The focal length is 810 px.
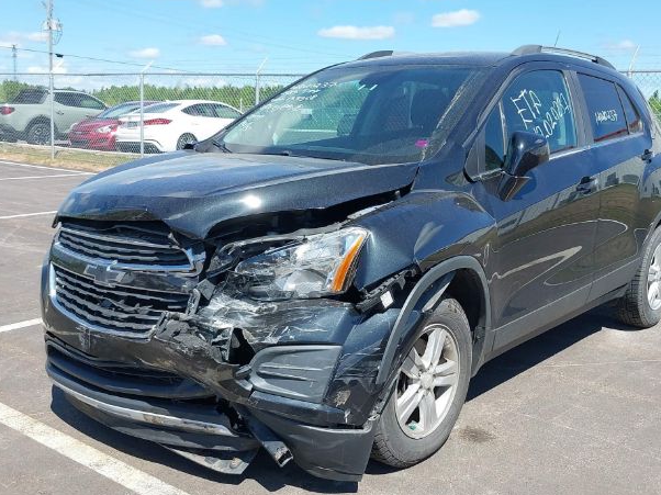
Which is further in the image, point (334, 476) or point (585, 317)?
point (585, 317)

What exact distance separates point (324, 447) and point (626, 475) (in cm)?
147

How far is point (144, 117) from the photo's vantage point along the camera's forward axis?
1725 cm

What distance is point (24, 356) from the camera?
4.99 m

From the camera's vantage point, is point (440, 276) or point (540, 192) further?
point (540, 192)

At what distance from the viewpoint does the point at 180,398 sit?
10.4 ft

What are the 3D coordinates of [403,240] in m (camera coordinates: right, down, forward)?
(0.30, -0.03, 3.26)

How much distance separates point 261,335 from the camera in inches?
119

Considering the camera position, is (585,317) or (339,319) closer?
(339,319)

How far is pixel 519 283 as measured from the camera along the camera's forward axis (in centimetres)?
413

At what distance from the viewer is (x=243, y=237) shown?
318 centimetres

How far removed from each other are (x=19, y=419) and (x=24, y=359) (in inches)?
38.0

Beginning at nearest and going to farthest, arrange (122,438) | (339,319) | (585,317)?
(339,319), (122,438), (585,317)

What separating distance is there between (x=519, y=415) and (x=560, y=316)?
744 millimetres

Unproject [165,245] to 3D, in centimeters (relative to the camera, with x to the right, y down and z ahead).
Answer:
(-66, -1, 321)

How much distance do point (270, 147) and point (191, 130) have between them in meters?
13.5

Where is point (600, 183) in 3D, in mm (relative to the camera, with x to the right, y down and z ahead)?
(1615, -381, 4832)

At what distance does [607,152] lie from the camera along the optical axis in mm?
5032

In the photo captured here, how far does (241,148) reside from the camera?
14.8 feet

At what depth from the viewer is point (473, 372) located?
3962 mm

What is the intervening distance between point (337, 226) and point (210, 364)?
730 millimetres

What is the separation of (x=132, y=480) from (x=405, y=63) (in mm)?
2782

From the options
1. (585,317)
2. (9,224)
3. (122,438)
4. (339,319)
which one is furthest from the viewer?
(9,224)
